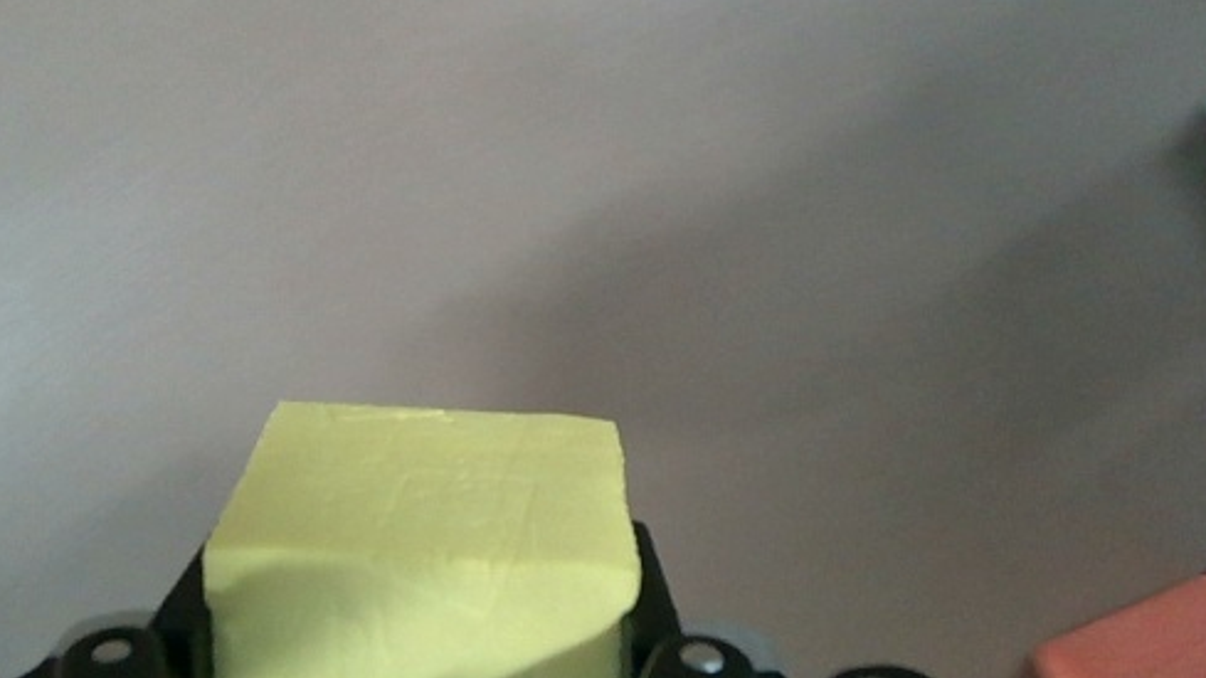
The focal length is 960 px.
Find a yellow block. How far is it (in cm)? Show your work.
Position in the image: (420, 570)
Endpoints: (209, 608), (621, 617)
Apparent size = √((621 - 209)² + (617 - 608)²) = 412 px
True size ≈ 5.5 cm
Depth = focal length × true size / apparent size = 960 × 5.5 / 412 = 12.8 cm
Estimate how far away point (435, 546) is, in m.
0.127
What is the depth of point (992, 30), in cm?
28.5
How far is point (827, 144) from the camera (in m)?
0.284
